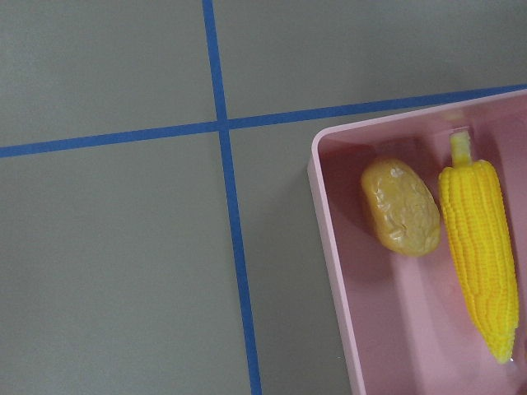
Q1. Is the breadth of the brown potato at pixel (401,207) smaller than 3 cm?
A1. no

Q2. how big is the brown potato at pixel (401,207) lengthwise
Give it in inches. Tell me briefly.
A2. Physically, the brown potato at pixel (401,207) is about 3.7 in in length.

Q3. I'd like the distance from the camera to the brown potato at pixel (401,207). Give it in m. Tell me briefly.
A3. The estimated depth of the brown potato at pixel (401,207) from the camera is 0.327 m.

